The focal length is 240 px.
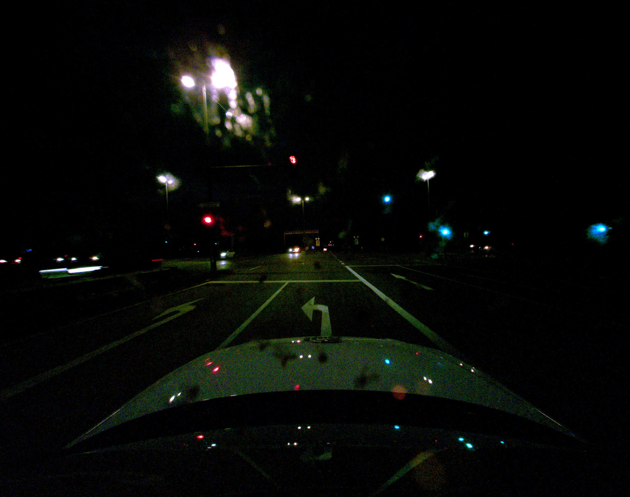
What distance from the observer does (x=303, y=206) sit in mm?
48546

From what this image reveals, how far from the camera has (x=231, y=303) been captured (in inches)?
260

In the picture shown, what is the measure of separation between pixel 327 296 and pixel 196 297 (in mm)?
4161

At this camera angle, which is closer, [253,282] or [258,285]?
[258,285]

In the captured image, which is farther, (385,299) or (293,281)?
(293,281)

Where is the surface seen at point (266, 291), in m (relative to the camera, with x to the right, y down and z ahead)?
(-1.85, 1.53, 8.20)

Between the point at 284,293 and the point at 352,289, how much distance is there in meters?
2.40

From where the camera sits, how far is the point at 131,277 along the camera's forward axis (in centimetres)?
817

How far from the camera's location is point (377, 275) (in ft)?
39.2

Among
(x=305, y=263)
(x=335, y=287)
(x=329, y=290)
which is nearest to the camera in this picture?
(x=329, y=290)

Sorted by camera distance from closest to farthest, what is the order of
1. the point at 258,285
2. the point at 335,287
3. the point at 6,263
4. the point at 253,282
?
the point at 335,287 → the point at 258,285 → the point at 253,282 → the point at 6,263

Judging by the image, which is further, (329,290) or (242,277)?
(242,277)

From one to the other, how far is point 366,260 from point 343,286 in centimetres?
1493

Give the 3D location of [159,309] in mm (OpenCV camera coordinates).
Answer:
(-4114, 1595, 6063)

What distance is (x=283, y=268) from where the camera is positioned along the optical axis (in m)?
17.2

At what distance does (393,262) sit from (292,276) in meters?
11.6

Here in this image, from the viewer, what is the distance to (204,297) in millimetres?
7473

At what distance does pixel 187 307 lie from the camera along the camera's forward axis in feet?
20.4

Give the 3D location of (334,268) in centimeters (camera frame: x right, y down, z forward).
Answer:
(102, 147, 1635)

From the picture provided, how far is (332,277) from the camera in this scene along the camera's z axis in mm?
11857

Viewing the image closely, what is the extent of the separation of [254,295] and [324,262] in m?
14.8

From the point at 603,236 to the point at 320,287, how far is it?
69755 millimetres

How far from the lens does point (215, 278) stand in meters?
12.1
